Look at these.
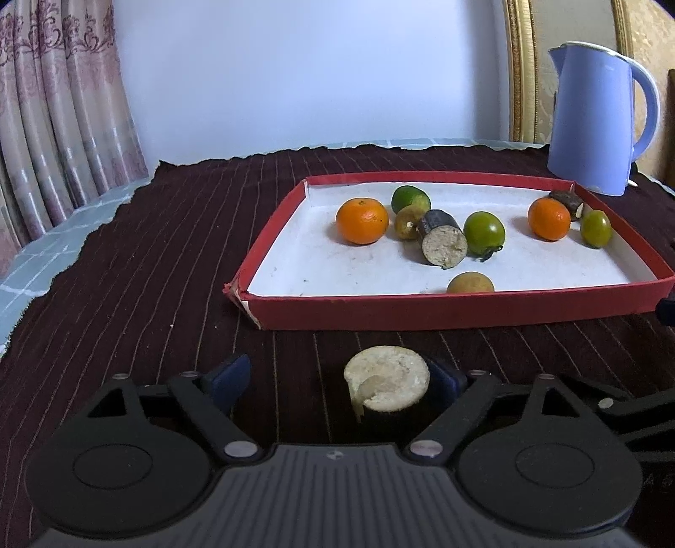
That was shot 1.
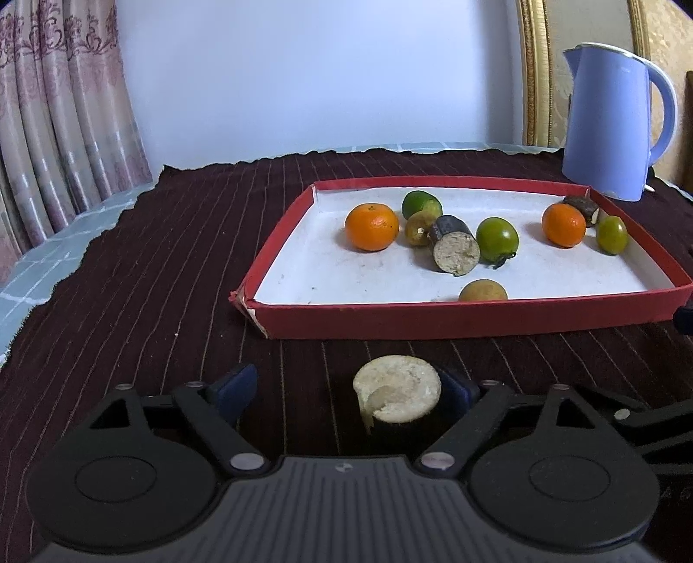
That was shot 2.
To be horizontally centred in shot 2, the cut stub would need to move left.
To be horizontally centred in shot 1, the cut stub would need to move left.
